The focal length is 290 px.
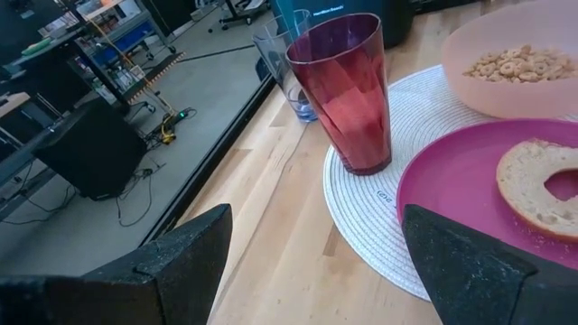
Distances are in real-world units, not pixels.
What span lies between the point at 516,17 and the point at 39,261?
9.148 ft

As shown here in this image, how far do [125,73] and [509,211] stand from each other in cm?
403.2

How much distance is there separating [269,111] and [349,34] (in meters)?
0.269

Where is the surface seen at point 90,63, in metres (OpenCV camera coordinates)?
(-2.047, -1.037, 2.952)

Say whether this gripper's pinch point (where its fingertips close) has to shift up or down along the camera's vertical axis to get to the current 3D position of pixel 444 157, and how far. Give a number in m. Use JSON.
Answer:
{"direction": "up", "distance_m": 0.027}

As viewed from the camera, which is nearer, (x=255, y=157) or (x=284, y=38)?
(x=284, y=38)

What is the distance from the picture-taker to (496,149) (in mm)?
290

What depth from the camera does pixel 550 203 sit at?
8.89 inches

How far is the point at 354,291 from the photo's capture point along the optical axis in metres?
0.263

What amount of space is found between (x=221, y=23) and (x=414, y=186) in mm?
4929

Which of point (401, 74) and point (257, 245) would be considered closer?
point (257, 245)

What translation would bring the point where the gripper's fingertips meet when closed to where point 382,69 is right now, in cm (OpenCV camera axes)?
(7.4, -10.8, 16.0)

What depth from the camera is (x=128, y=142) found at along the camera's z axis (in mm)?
2428

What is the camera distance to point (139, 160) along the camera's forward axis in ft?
8.188

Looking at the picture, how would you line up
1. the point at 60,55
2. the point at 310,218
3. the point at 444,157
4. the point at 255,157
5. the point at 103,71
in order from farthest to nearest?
the point at 103,71 > the point at 60,55 > the point at 255,157 > the point at 310,218 > the point at 444,157

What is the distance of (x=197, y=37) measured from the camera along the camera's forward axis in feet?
15.635

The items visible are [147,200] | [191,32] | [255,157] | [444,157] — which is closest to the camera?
[444,157]

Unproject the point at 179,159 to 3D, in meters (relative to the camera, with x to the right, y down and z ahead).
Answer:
(-0.877, -0.048, 2.281)

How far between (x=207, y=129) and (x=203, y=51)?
7.140 feet

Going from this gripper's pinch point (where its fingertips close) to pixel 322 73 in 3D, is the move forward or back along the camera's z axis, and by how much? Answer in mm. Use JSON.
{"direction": "forward", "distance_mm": 144}

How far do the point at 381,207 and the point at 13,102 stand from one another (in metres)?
2.740

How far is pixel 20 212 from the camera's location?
106.74 inches

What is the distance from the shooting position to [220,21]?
14.895 ft

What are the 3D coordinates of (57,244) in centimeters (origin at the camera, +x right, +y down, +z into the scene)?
(-170.7, 57.4, 211.0)

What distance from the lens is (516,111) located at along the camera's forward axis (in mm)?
289

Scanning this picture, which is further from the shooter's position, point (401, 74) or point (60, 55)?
point (60, 55)

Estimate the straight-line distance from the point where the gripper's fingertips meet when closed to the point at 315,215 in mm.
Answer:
233
